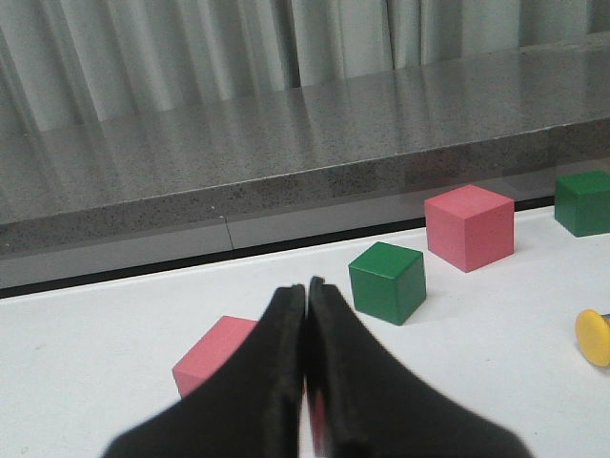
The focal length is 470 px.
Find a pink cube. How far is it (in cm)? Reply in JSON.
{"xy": [469, 218], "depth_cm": 43.7}
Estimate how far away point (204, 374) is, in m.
0.30
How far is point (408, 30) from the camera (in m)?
1.07
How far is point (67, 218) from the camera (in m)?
0.52
